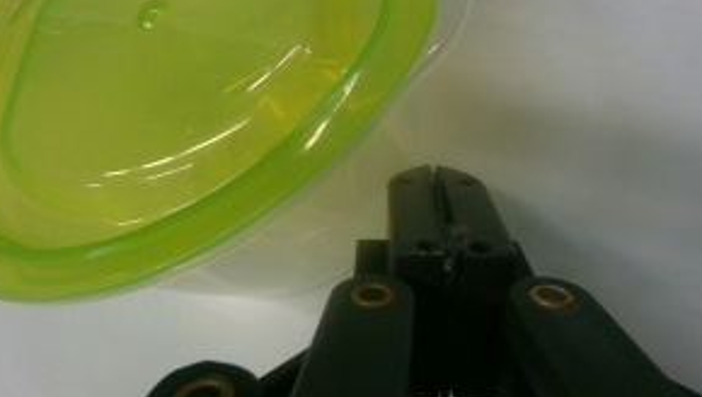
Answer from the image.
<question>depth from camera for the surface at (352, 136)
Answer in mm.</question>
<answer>121mm</answer>
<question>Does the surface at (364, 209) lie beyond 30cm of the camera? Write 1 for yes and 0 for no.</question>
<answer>0</answer>
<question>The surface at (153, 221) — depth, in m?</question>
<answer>0.135m</answer>
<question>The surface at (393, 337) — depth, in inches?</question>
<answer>2.5in</answer>
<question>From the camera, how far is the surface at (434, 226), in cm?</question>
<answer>8.4cm</answer>
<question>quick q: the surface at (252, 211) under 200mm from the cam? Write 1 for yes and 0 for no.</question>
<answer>1</answer>
